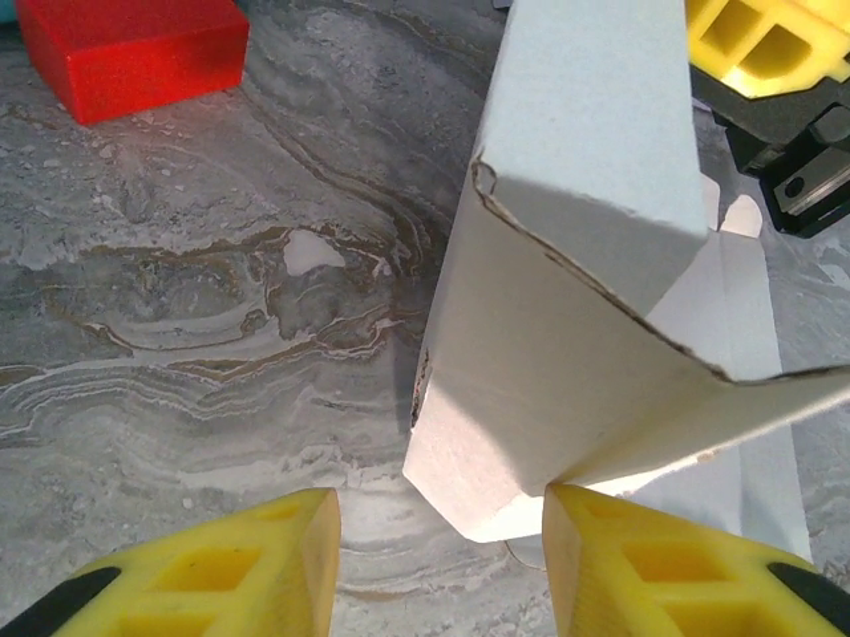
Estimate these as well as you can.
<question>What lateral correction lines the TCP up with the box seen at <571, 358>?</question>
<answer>right 0.018m</answer>
